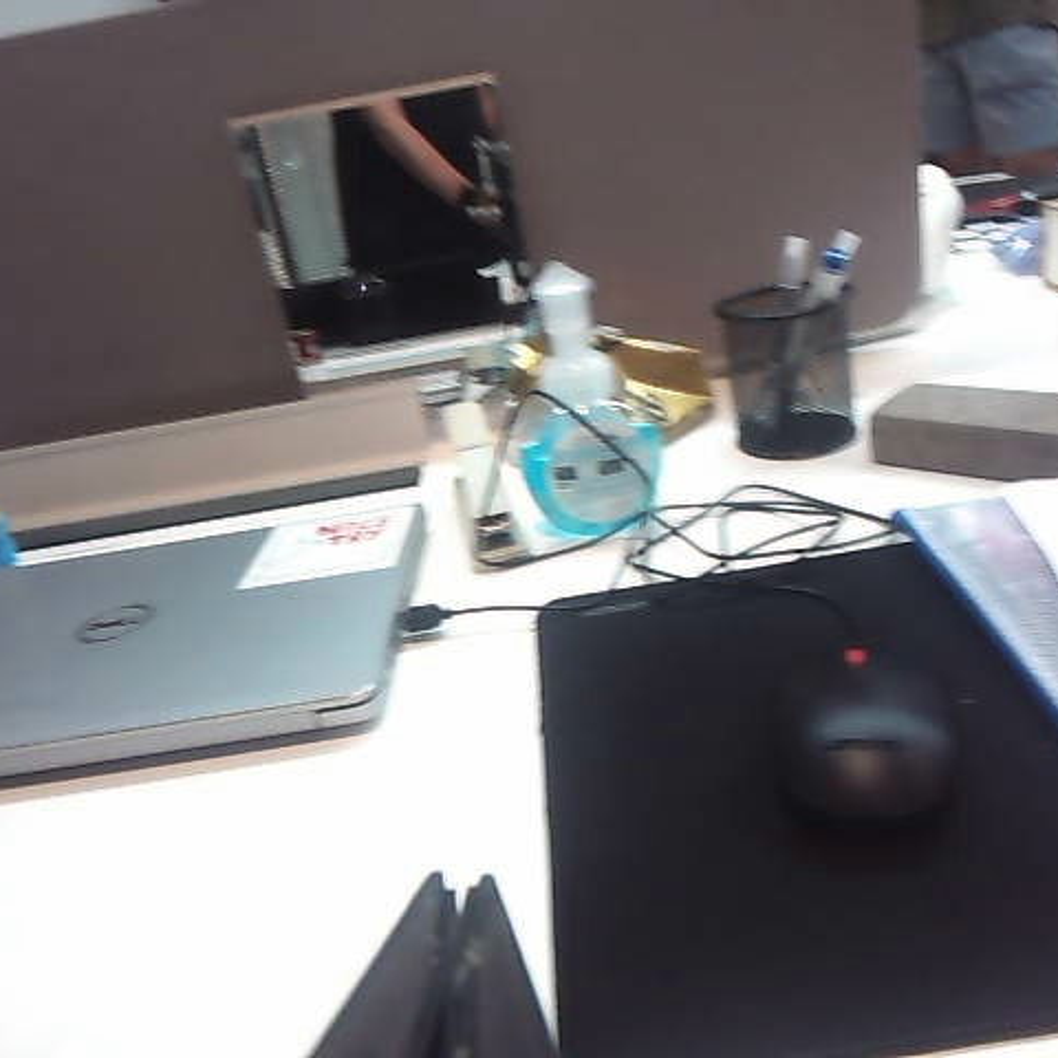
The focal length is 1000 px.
Operator: If this image were mirrored left-to-right, would the silver laptop then be to the left or right of the mouse?
Robot: right
Operator: If x-coordinates increased from the right edge toward the left edge, would the silver laptop have a higher x-coordinate than the mouse?
Robot: yes
Operator: If the rule is 'grab the silver laptop unless it is farther from the camera than the mouse', should the silver laptop be grabbed?
Robot: no
